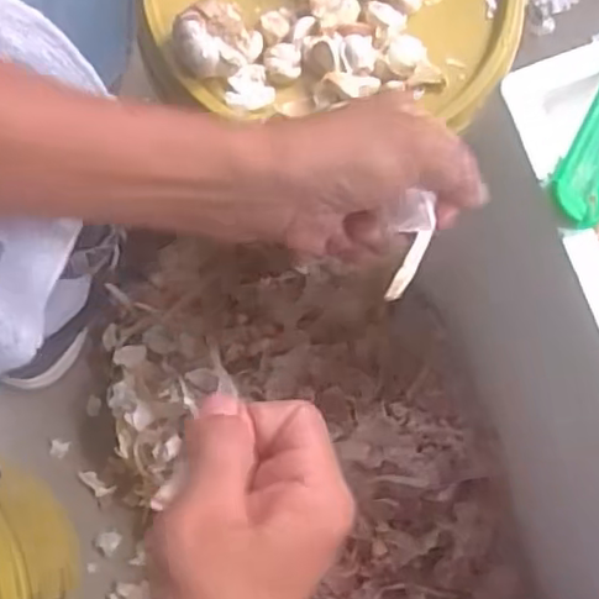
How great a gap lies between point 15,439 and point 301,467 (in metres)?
0.57

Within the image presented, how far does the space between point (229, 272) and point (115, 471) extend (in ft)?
0.77

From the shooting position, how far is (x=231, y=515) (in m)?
0.28

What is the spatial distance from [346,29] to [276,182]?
0.24 m

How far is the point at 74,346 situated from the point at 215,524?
51.7cm

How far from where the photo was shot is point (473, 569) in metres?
0.70

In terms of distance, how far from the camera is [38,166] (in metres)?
0.33

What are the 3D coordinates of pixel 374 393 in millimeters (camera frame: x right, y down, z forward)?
(65, 82, 666)

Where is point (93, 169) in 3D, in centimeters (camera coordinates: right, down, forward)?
(-9.2, -5.8, 34.0)

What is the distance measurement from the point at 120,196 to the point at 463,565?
0.51 m

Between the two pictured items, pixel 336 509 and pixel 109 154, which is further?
pixel 109 154

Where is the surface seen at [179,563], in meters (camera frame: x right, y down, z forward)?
(-0.043, 0.095, 0.273)

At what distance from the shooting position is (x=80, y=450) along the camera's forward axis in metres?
0.78

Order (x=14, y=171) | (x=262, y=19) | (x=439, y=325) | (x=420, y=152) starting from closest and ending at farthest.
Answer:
(x=14, y=171)
(x=420, y=152)
(x=262, y=19)
(x=439, y=325)

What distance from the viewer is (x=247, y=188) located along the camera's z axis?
0.36 m

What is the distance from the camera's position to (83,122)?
1.098 feet

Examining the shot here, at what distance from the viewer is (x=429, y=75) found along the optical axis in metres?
0.55

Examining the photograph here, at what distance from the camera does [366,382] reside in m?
0.67

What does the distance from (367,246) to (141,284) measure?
446 millimetres

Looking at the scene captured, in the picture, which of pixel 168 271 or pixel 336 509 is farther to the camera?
pixel 168 271

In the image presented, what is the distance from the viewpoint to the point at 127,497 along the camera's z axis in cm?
77.3

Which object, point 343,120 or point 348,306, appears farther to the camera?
point 348,306

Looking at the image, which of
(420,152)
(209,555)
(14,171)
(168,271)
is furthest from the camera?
(168,271)
